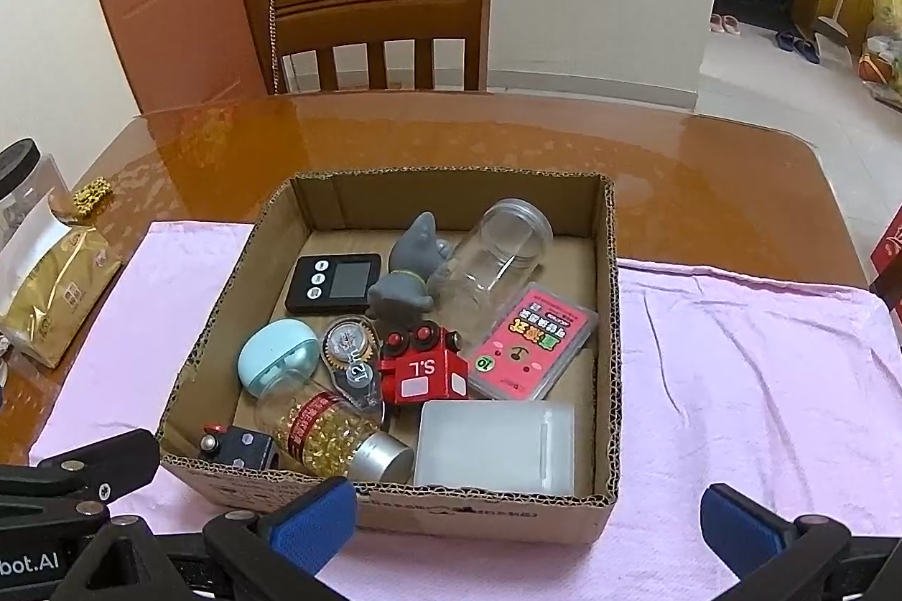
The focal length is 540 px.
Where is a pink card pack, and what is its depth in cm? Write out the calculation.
Pixel: (531, 342)
Opposite edges: (499, 324), (564, 372)
Size in pixels = √((564 - 499)² + (372 - 324)²) = 81 px
Physical size ≈ 5.3 cm
Depth = focal length · physical size / size in pixels = 540 · 5.3 / 81 = 35.3 cm
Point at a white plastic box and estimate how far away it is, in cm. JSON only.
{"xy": [494, 446], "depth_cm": 27.4}
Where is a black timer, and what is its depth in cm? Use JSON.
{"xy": [332, 281], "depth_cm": 37.7}
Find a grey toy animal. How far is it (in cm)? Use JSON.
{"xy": [408, 278], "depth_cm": 34.1}
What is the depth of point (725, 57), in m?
2.351
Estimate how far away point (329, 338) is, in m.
0.339
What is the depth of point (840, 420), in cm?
34.4
